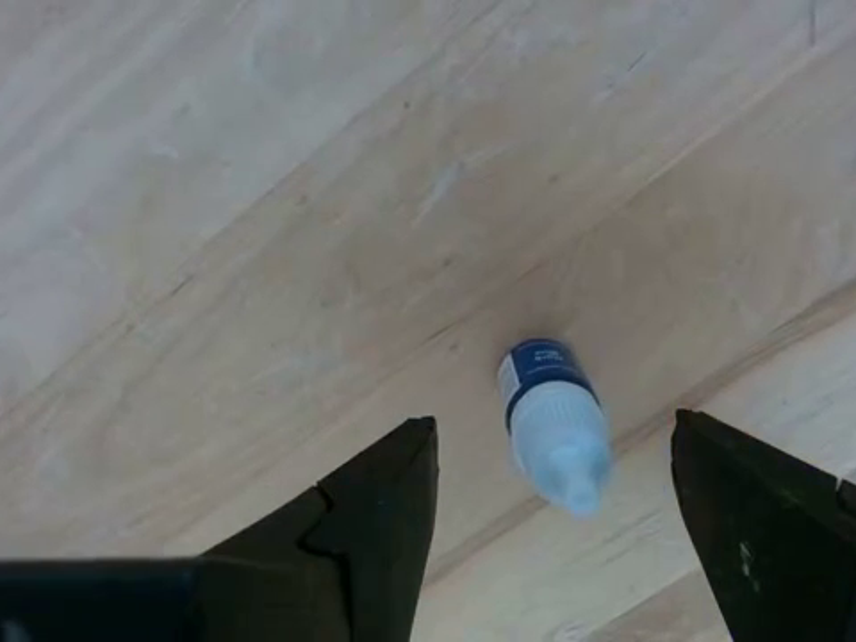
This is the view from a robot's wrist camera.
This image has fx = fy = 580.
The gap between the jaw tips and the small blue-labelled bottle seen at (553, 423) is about 0.9 cm.
